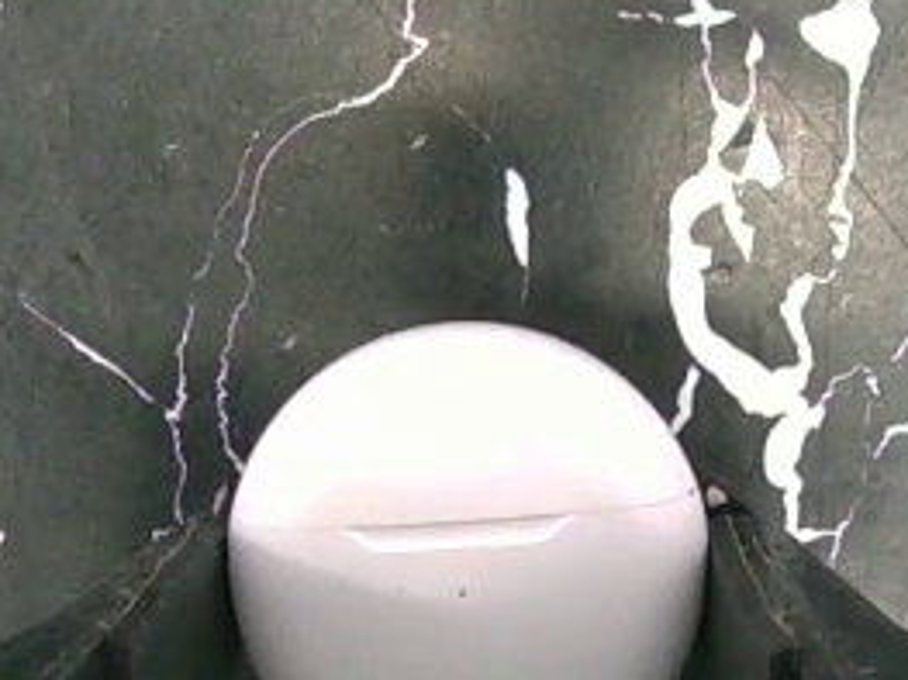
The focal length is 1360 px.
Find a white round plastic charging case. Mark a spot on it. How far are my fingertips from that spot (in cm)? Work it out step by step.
Where the fingertips would meet: pixel (473, 542), depth ≈ 14.9 cm
White round plastic charging case: pixel (464, 512), depth ≈ 13.2 cm
Forward = object depth − fingertip depth = 13.2 − 14.9 = -1.7 cm
Right of the fingertips ≈ 0.0 cm
Down from the fingertips ≈ -0.5 cm
Total distance = √(forward² + right² + down²) = √((-1.7)² + 0.0² + (-0.5)²) = 1.8 cm
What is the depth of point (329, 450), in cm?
13.2
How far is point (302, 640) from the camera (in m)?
0.135
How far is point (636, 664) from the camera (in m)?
0.138
